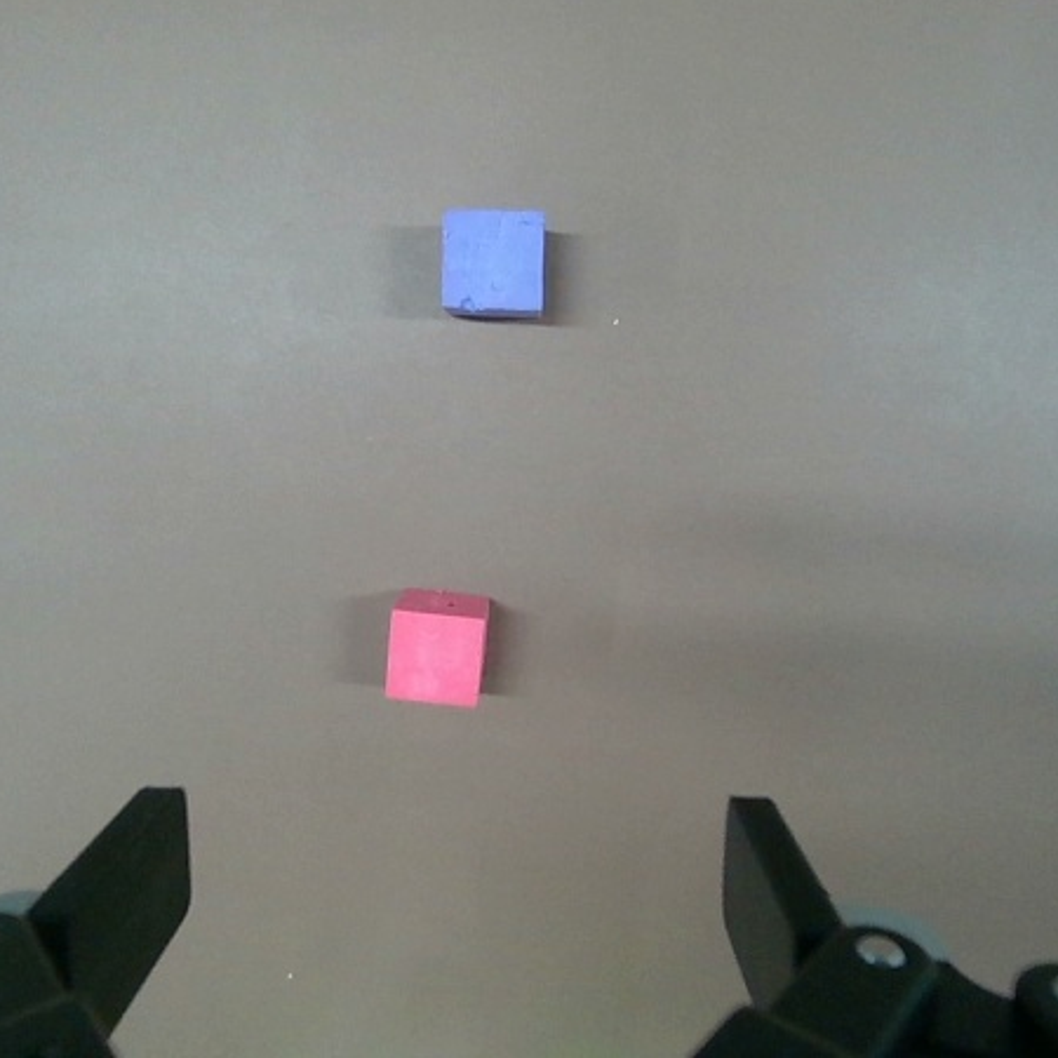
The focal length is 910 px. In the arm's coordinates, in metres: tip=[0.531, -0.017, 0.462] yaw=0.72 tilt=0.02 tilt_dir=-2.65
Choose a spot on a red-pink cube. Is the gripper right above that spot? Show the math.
Red-pink cube: at (438, 635)
Going straight down, the gripper lands at: (512, 537)
Offset right in the image ≈ -0.046 m
Offset up in the image ≈ -0.055 m
Image right, in the arm's axes = (cos(yaw), sin(yaw)) = (cos(0.72), sin(0.72)) = (0.752, 0.659)
Image up, in the arm's axes = (-sin(yaw), cos(yaw)) = (-0.659, 0.752)
Move = offset right × image right + offset up × image up = -0.046 × (0.752, 0.659) + (-0.055) × (-0.659, 0.752) = (0.002, -0.072) m
New position = tip + move = (0.531, -0.017) + (0.002, -0.072) = (0.533, -0.089) m
Distance to move = √(0.002² + (-0.072)²) = 0.072 m
Lined up (within 0.02 m)? 0.072 ≥ 0.02, so no
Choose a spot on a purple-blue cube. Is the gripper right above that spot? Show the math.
Purple-blue cube: at (494, 245)
Going straight down, the gripper lands at: (512, 537)
Offset right in the image ≈ -0.006 m
Offset up in the image ≈ 0.185 m
Image right, in the arm's axes = (cos(yaw), sin(yaw)) = (cos(0.72), sin(0.72)) = (0.752, 0.659)
Image up, in the arm's axes = (-sin(yaw), cos(yaw)) = (-0.659, 0.752)
Move = offset right × image right + offset up × image up = -0.006 × (0.752, 0.659) + 0.185 × (-0.659, 0.752) = (-0.126, 0.135) m
New position = tip + move = (0.531, -0.017) + (-0.126, 0.135) = (0.405, 0.118) m
Distance to move = √((-0.126)² + 0.135²) = 0.185 m
Lined up (within 0.02 m)? 0.185 ≥ 0.02, so no
